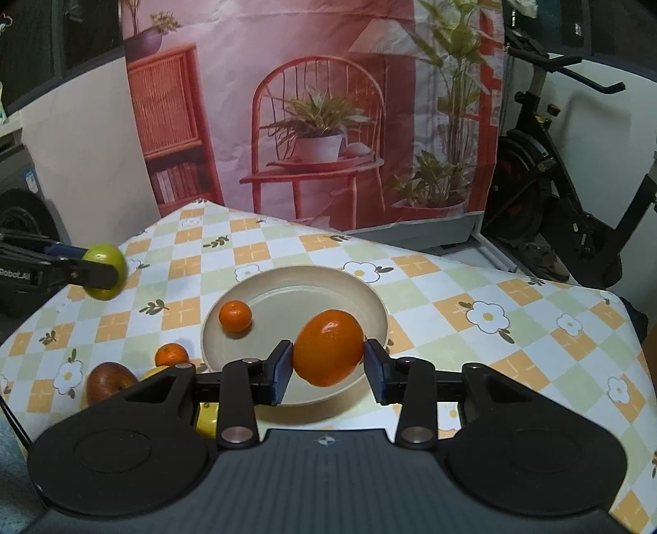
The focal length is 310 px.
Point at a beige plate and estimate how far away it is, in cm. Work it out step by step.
Pixel: (283, 297)
Opposite edges: (203, 325), (380, 300)
Span in pixels = √((380 - 203)² + (325 - 300)²) = 179 px
Physical span ≈ 19.8 cm
Depth = focal length · physical span / span in pixels = 310 · 19.8 / 179 = 34.3 cm
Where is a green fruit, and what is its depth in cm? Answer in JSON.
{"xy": [103, 253], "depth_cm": 19.7}
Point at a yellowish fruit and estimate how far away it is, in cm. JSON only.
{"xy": [206, 425], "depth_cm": 20.6}
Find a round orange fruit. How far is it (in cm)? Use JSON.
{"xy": [172, 353], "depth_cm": 27.6}
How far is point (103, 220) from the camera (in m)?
1.062
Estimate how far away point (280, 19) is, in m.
0.619
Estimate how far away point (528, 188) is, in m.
0.994
